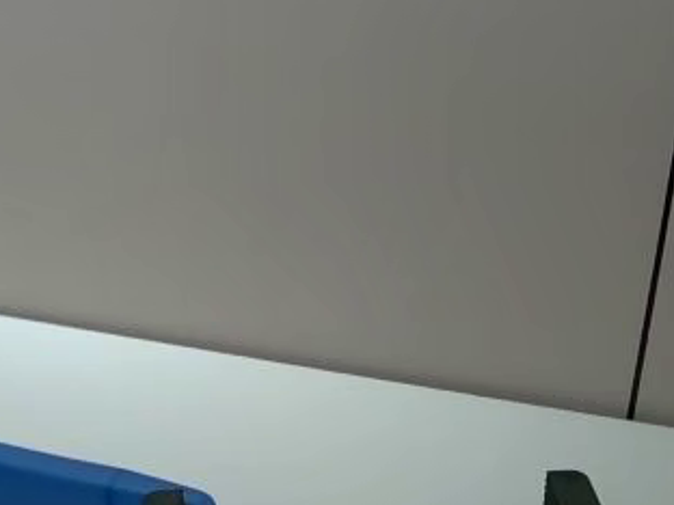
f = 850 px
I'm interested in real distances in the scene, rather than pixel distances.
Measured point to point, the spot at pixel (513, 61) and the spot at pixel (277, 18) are 15 centimeters apart.
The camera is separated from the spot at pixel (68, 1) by 57 centimeters.
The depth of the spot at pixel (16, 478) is 39 centimeters.
